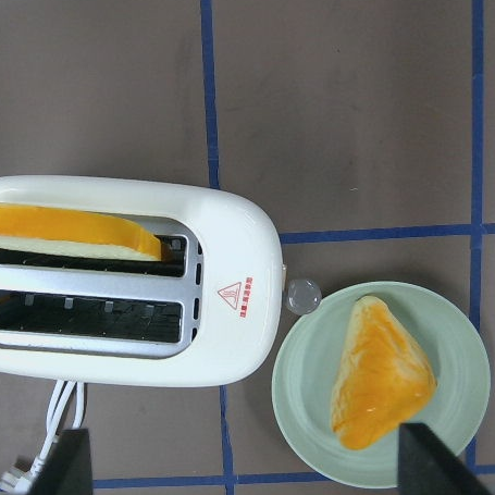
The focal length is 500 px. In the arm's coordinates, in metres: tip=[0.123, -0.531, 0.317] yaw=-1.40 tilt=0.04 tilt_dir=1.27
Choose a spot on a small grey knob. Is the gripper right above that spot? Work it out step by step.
Small grey knob: pixel (301, 298)
Where the gripper would land: (232, 330)
Gap right in the image ≈ 0.045 m
Gap up in the image ≈ 0.017 m
Image right, in the arm's axes = (cos(yaw), sin(yaw)) = (cos(-1.40), sin(-1.40)) = (0.170, -0.985)
Image up, in the arm's axes = (-sin(yaw), cos(yaw)) = (0.985, 0.170)
Move = gap right · image right + gap up · image up = 0.045 · (0.170, -0.985) + 0.017 · (0.985, 0.170) = (0.024, -0.041) m
Goal = tip + move = (0.123, -0.531) + (0.024, -0.041) = (0.147, -0.572) m
Distance to move = √(0.024² + (-0.041)²) = 0.048 m
Lined up (within 0.02 m)? 0.048 ≥ 0.02, so no
